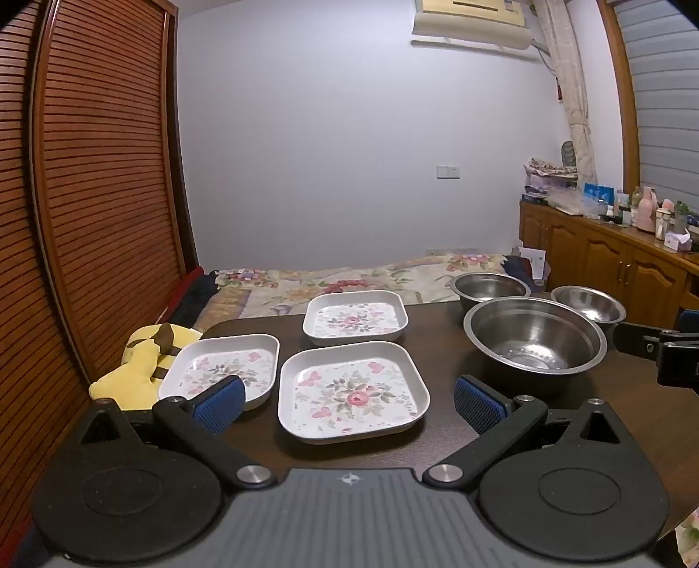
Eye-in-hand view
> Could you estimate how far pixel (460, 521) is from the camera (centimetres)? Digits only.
4.8
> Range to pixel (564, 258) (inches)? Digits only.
66.8
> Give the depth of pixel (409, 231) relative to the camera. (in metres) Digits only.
2.282
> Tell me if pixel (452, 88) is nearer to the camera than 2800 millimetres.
yes
